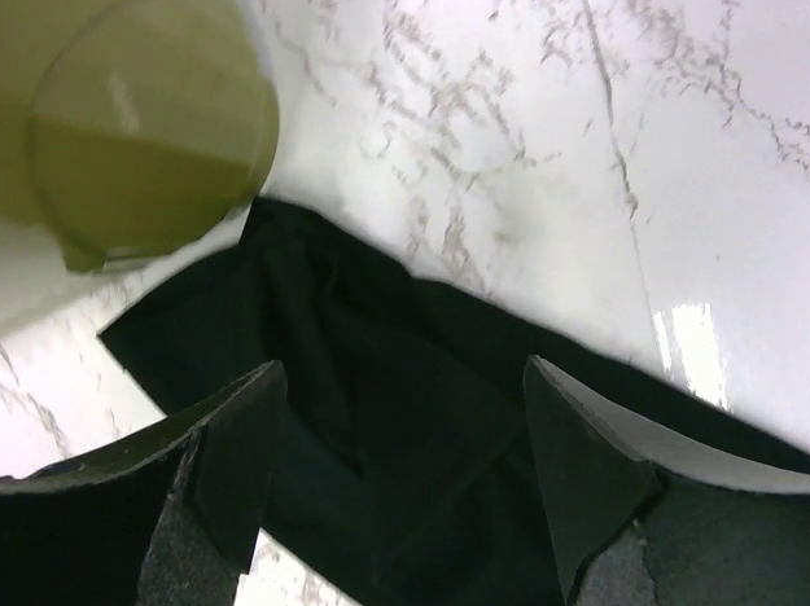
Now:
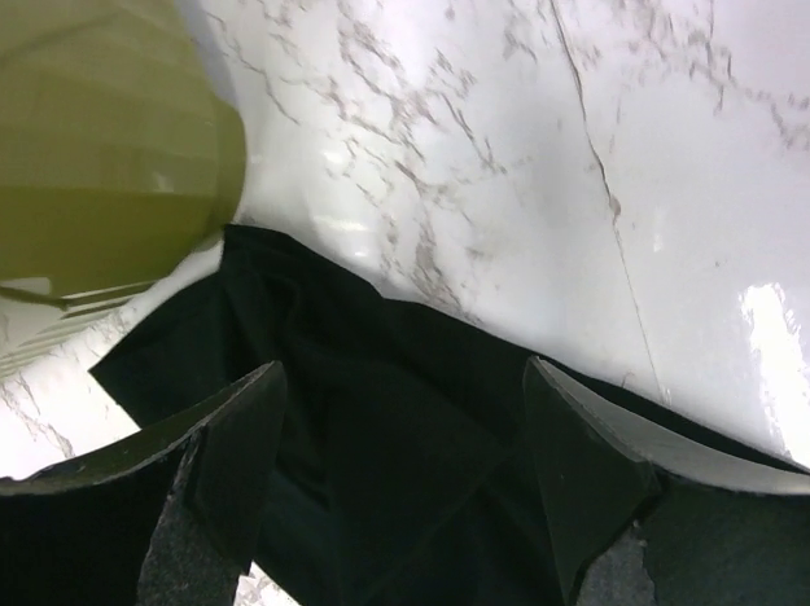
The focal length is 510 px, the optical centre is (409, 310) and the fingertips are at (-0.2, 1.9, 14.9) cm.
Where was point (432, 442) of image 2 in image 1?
[457, 412]
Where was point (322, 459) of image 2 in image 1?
[352, 424]
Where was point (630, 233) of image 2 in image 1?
[644, 227]
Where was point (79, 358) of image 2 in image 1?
[72, 325]
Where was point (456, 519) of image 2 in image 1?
[479, 483]
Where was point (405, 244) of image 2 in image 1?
[434, 225]
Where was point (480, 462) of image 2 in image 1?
[500, 431]
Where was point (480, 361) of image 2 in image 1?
[501, 338]
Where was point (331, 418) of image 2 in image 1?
[361, 387]
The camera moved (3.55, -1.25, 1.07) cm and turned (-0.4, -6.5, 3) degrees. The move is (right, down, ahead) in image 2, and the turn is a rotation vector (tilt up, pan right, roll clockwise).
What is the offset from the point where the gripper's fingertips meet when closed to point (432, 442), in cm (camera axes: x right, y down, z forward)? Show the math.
Match in image 1: (457, 412)
Lens distortion: small
Corrected for the turn = (457, 412) rotated by (0.4, 6.5, -3) degrees = (521, 406)
Shift in x = 521 - 432 = 89 px
Pixels from centre = 521 - 409 = 112 px
Depth = (focal length * move right - pixels from centre * move ahead) / shift = (510 * 3.55 - 112 * 1.07) / 89 = (1810.5 - 119.84) / 89 = 1690.66 / 89 = 19.0 cm
Right of the camera = (x - centre x) * depth / focal length = (432 - 409) * 19.0 / 510 = 0.9 cm
Down from the camera = (y - centre y) * depth / focal length = (442 - 310) * 19.0 / 510 = 4.9 cm
Offset = (right, down, depth) - fingertips = (0.9, 4.9, 19.0) - (-0.2, 1.9, 14.9) = (1.1, 3.0, 4.1) cm
If I closed now, would that point be between the fingertips? no
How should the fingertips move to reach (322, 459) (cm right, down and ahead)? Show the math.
Match in image 1: (352, 424)
Lens distortion: small
Corrected for the turn = (352, 424) rotated by (0.4, 6.5, -3) degrees = (416, 421)
Shift in x = 416 - 322 = 94 px
Pixels from centre = 416 - 409 = 7 px
Depth = (focal length * move right - pixels from centre * move ahead) / shift = (510 * 3.55 - 7 * 1.07) / 94 = (1810.5 - 7.49) / 94 = 1803.01 / 94 = 19.2 cm
Right of the camera = (x - centre x) * depth / focal length = (322 - 409) * 19.2 / 510 = -3.3 cm
Down from the camera = (y - centre y) * depth / focal length = (459 - 310) * 19.2 / 510 = 5.6 cm
Offset = (right, down, depth) - fingertips = (-3.3, 5.6, 19.2) - (-0.2, 1.9, 14.9) = (-3.1, 3.7, 4.3) cm
If I closed now, would that point be between the fingertips? no
